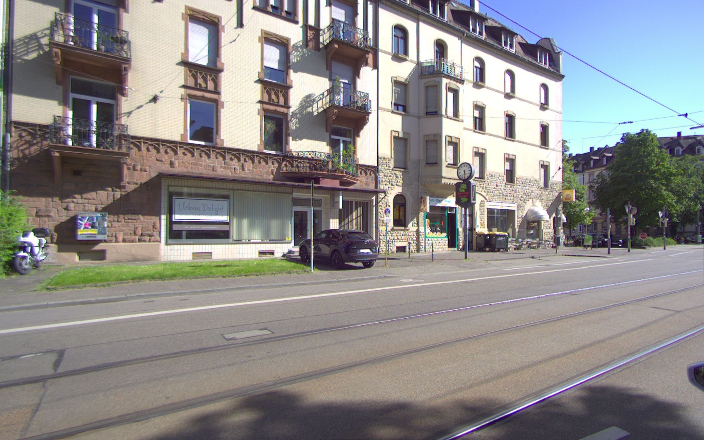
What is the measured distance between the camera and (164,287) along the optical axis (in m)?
9.09

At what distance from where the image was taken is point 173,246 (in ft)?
51.5

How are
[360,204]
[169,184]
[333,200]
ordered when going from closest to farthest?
[169,184]
[333,200]
[360,204]

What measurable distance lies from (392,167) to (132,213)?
46.4ft

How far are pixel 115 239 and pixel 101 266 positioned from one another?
139 inches

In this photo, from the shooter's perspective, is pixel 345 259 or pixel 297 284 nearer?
pixel 297 284

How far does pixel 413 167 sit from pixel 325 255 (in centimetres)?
1097

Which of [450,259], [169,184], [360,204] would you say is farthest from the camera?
[360,204]

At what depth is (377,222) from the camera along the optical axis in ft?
71.8

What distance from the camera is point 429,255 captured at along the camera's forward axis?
63.7ft

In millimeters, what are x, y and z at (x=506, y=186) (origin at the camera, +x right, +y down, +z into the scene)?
(12160, -2785, 28883)

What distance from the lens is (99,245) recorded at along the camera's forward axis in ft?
46.7

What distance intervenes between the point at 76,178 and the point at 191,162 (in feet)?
13.8

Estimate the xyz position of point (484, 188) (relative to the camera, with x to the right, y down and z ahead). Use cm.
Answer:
(980, -247, 2733)

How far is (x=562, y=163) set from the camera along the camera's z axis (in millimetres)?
38642

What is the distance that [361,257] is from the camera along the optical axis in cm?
1455

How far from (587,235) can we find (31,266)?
39143 millimetres

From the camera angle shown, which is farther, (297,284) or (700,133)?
(700,133)

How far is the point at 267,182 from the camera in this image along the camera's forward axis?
1802 centimetres

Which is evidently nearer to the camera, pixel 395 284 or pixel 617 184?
pixel 395 284

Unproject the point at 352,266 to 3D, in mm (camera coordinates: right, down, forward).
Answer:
(-88, 1618, 14041)

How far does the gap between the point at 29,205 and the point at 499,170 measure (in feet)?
91.9

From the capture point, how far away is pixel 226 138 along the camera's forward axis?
17.0 metres
